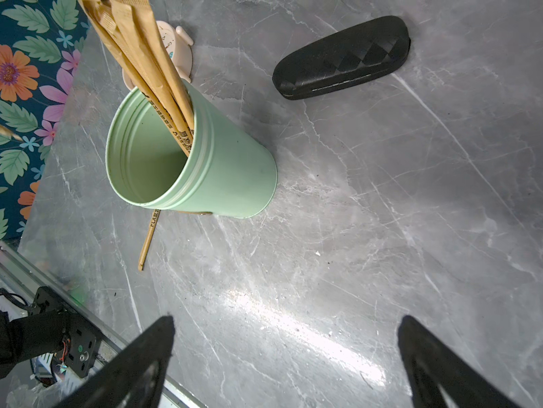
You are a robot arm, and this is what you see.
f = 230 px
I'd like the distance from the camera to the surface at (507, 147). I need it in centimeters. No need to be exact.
The camera is 22 centimeters from the surface at (507, 147).
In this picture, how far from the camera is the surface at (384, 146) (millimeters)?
265 millimeters.
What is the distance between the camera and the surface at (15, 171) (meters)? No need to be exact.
The depth is 0.56 meters.
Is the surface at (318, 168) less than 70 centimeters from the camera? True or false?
True.
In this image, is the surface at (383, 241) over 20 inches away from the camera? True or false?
False.
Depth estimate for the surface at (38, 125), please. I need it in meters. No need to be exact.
The depth is 0.57 meters.
